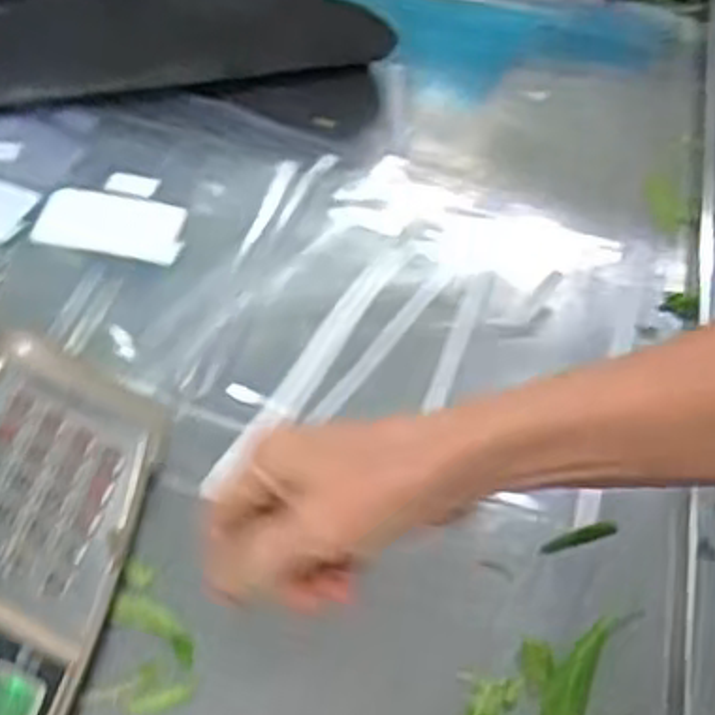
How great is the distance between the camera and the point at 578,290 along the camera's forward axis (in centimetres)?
81.1

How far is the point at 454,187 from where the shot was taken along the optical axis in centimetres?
84.8

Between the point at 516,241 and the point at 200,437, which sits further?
the point at 516,241

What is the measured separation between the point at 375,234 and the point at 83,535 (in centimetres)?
32.9

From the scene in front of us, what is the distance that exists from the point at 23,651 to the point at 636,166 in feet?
2.099

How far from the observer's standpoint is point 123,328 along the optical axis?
0.705 metres

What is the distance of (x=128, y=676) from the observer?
56.7 centimetres

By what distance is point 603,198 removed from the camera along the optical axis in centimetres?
93.0

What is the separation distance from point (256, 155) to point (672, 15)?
0.472m

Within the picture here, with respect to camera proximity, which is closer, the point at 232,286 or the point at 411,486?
the point at 411,486

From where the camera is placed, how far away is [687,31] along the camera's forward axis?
1099 millimetres

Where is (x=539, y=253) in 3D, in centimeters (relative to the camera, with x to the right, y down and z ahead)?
(12.7, -7.5, 82.6)

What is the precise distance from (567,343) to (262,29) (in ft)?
1.107

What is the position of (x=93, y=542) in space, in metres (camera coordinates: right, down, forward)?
(-0.137, 0.096, 0.572)

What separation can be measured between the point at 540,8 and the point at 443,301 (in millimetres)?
449

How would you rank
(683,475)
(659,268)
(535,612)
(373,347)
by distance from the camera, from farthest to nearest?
(659,268)
(373,347)
(535,612)
(683,475)

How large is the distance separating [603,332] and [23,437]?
41.1 centimetres

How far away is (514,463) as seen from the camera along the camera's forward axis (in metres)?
0.441

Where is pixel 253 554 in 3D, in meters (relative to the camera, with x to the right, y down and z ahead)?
(-0.043, 0.080, 0.459)

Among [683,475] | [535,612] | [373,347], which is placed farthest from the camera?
[373,347]

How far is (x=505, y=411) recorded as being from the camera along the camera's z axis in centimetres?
44.0

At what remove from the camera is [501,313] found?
2.582ft

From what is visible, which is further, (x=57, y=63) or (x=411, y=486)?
(x=57, y=63)
